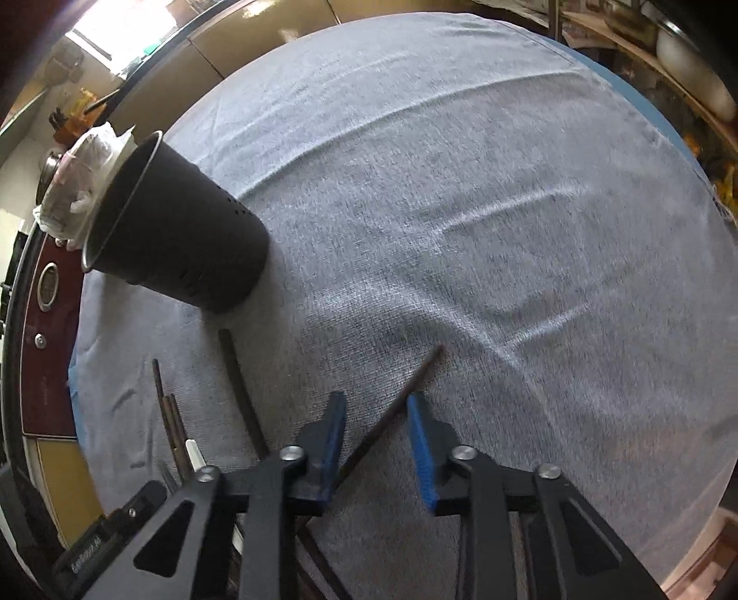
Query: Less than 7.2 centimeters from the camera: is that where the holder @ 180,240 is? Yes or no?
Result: No.
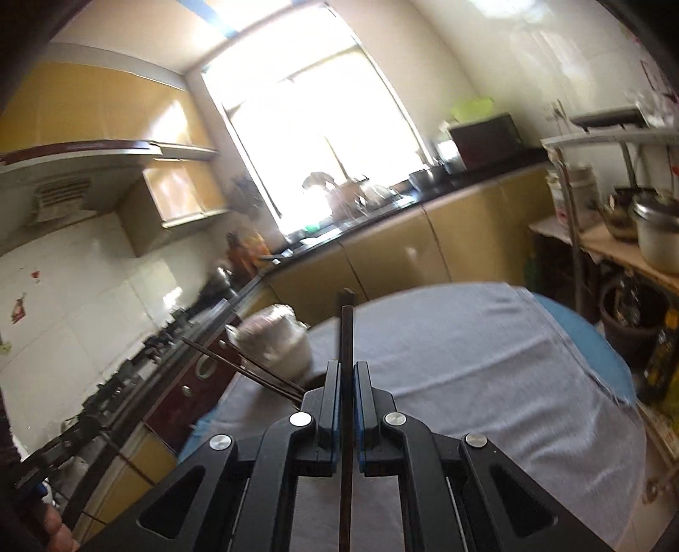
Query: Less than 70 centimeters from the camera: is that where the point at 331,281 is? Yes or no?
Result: No.
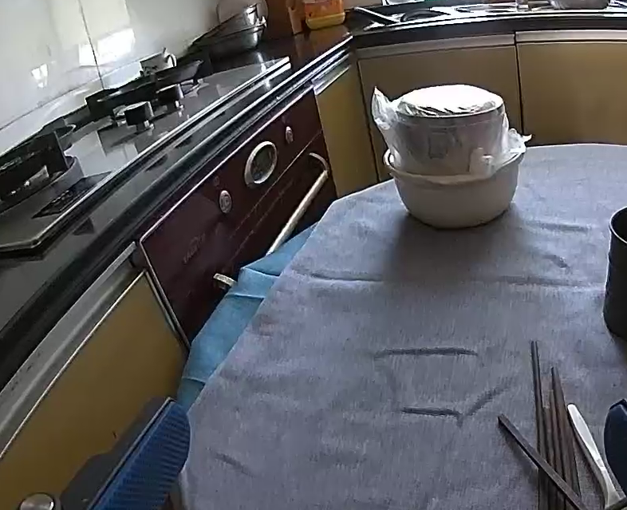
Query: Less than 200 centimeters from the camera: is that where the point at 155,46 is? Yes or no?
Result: Yes.
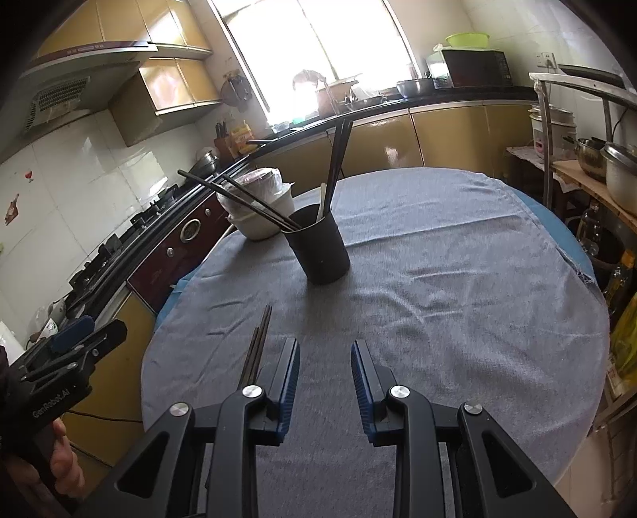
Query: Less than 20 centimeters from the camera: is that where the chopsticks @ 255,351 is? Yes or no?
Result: No.
